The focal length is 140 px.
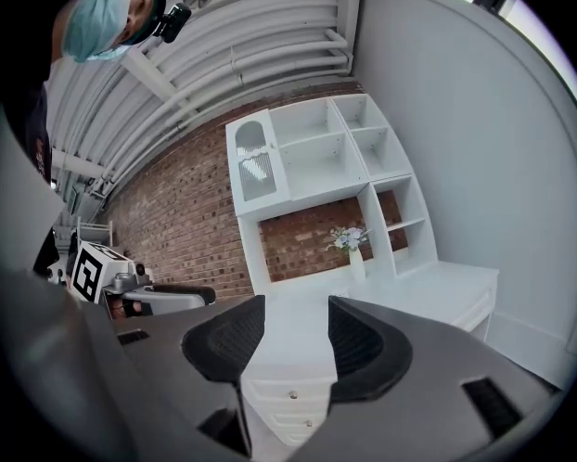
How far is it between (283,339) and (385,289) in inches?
18.90

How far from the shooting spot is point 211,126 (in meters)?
1.22

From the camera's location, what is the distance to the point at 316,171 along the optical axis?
3.030ft

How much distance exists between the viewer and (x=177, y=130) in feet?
3.78

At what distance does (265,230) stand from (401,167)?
995 millimetres

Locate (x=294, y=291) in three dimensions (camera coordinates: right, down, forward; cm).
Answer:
(3.8, 39.9, 87.6)

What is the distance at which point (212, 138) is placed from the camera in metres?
1.20

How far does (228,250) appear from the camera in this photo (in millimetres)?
1074

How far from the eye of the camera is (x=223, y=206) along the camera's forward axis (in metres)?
1.11

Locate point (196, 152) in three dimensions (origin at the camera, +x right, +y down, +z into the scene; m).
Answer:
(-0.981, -0.824, 1.221)

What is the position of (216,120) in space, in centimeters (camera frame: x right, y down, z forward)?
(-80.7, -122.6, 122.1)

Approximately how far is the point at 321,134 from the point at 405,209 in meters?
0.81

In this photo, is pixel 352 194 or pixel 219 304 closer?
pixel 219 304

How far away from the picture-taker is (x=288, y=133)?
970mm

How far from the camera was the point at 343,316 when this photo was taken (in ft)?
0.23

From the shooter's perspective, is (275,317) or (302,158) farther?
(302,158)

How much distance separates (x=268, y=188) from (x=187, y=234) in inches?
38.88

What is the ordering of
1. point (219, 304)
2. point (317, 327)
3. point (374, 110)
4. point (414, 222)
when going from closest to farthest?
point (219, 304) → point (317, 327) → point (414, 222) → point (374, 110)

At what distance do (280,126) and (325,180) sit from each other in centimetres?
52.5

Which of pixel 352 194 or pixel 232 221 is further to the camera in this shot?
pixel 232 221

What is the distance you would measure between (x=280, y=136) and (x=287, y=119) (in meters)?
0.15

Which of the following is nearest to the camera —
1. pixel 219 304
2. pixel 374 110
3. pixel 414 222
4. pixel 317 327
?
pixel 219 304

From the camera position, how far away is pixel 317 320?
489mm
